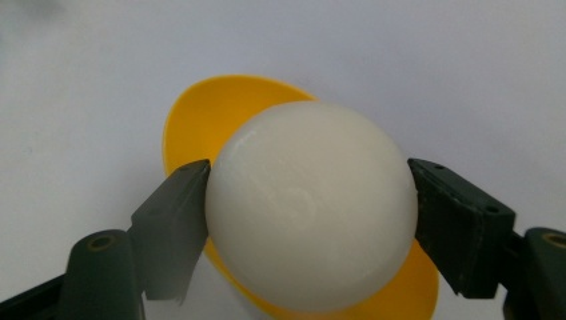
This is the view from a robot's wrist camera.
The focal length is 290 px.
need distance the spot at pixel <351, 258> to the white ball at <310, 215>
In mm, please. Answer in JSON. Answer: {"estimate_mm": 15}
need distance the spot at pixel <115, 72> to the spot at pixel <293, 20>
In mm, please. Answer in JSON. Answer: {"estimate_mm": 132}
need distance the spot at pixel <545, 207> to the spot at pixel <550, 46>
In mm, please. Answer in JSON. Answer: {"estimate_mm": 107}
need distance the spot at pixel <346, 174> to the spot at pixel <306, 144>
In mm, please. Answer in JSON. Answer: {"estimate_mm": 13}
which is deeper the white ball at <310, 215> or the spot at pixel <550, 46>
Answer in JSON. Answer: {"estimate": "spot at pixel <550, 46>"}
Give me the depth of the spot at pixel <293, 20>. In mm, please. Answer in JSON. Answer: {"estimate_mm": 207}
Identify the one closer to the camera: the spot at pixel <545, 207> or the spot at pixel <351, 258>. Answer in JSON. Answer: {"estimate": "spot at pixel <351, 258>"}
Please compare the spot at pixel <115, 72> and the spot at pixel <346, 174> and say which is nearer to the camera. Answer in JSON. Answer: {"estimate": "spot at pixel <346, 174>"}
